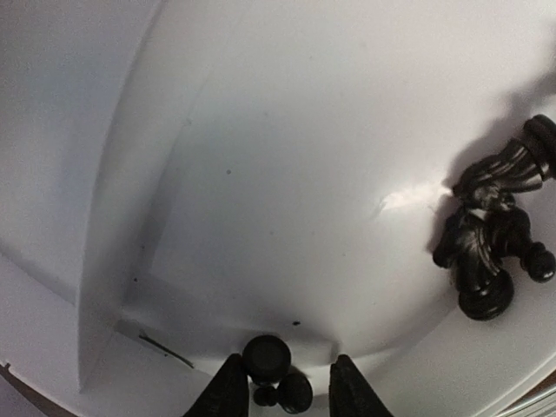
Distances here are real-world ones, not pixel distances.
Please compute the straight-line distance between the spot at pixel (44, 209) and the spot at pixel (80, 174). ~0.024 m
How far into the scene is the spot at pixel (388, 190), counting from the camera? 0.068 m, roughly.
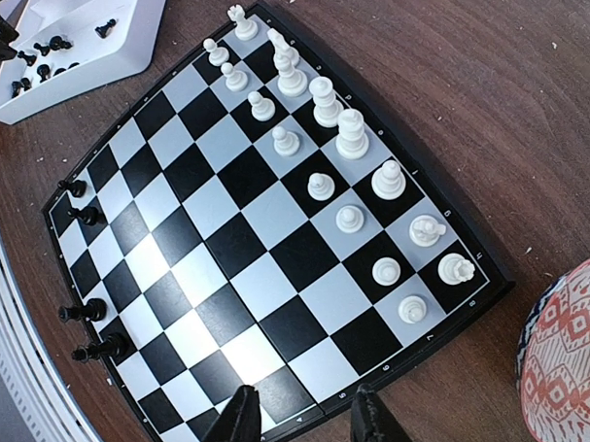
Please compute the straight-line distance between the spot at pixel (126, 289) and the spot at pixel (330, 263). ~0.151 m
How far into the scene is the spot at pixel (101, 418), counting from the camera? 0.236 m, roughly.
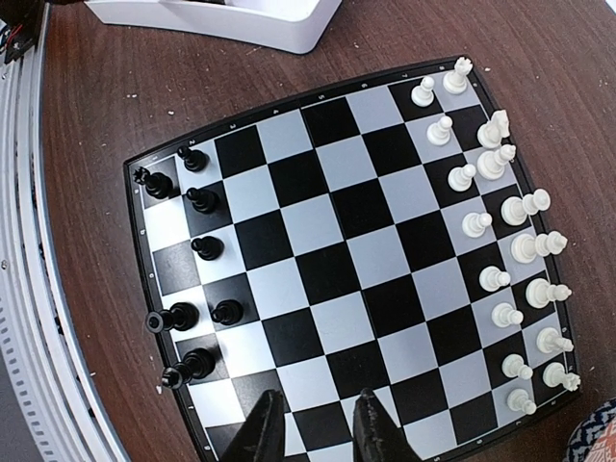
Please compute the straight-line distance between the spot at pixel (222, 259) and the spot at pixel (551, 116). ~0.286 m
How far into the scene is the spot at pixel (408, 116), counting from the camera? 0.207 m, roughly.
